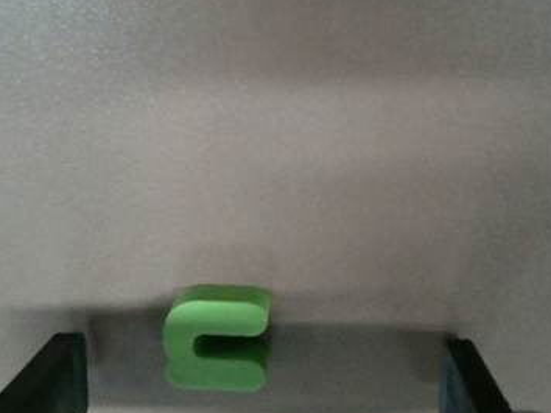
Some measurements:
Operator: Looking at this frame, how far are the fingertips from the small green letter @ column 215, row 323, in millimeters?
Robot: 35 mm
